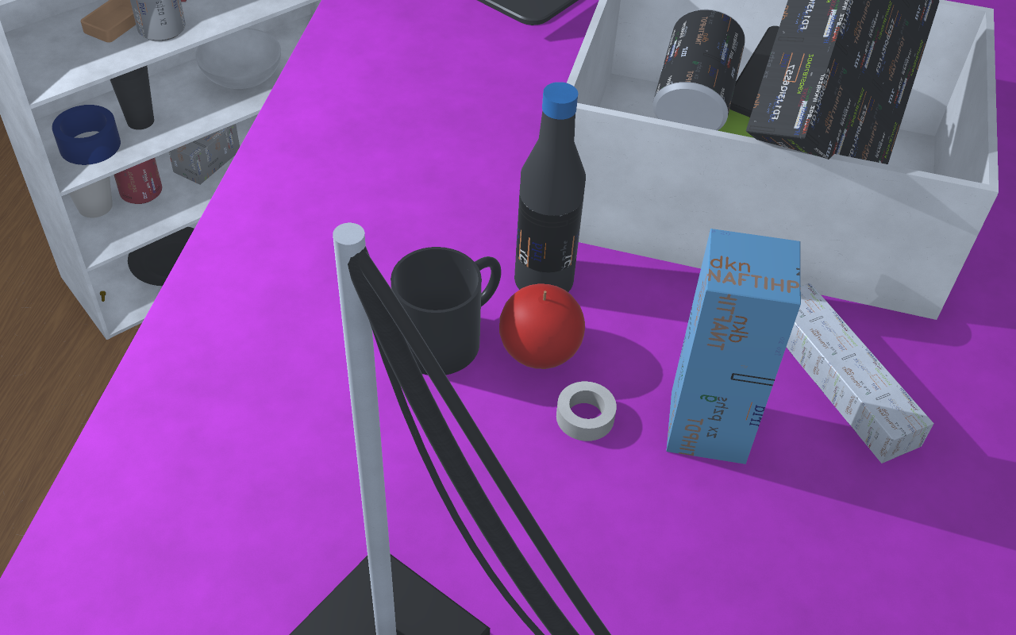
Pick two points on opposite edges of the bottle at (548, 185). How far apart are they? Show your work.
Real span: about 5.8 cm
Edge pixels: (520, 184), (584, 188)
Span in the image = sqrt((584 - 520)^2 + (188 - 184)^2) = 64 px
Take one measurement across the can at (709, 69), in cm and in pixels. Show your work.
Real span: about 7.2 cm
Edge pixels: (665, 59), (737, 76)
Span in the image = sqrt((737 - 665)^2 + (76 - 59)^2) = 74 px
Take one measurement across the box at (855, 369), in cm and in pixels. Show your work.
Real span: about 5.7 cm
Edge pixels: (826, 396), (873, 355)
Span in the image = sqrt((873 - 826)^2 + (396 - 355)^2) = 62 px
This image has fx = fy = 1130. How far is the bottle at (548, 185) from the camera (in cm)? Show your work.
Depth = focal length * real span / span in the image = 1130 * 5.8 / 64 = 102.4 cm
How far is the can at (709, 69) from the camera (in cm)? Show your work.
Depth = focal length * real span / span in the image = 1130 * 7.2 / 74 = 109.9 cm
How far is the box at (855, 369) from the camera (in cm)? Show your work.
Depth = focal length * real span / span in the image = 1130 * 5.7 / 62 = 103.9 cm
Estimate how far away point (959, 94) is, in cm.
122.6
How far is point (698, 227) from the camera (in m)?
1.119
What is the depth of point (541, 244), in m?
1.065
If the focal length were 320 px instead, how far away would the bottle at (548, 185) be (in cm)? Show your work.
Depth = focal length * real span / span in the image = 320 * 5.8 / 64 = 29.0 cm
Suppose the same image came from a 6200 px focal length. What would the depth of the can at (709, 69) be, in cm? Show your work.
Depth = focal length * real span / span in the image = 6200 * 7.2 / 74 = 603.2 cm
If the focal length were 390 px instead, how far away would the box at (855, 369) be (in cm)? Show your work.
Depth = focal length * real span / span in the image = 390 * 5.7 / 62 = 35.9 cm
